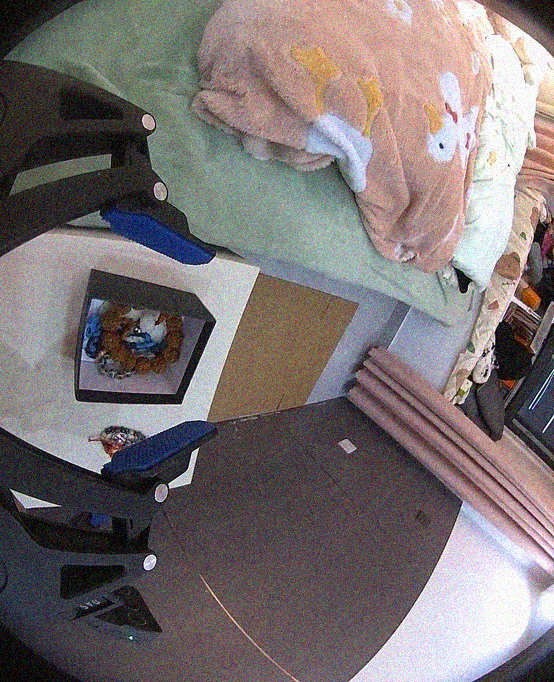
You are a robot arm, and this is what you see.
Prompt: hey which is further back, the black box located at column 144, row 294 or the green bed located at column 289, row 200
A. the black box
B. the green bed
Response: B

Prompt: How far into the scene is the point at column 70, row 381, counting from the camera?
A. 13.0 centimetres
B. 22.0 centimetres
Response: B

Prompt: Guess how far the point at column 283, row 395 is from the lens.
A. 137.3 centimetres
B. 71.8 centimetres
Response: A

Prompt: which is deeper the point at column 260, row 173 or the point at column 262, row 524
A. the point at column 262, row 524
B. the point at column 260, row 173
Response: A

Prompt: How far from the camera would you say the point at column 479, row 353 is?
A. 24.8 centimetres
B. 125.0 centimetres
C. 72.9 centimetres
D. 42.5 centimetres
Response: B

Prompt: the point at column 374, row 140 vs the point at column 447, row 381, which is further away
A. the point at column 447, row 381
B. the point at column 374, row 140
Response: A

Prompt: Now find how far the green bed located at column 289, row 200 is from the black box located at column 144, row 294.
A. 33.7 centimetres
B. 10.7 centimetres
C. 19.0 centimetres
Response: C

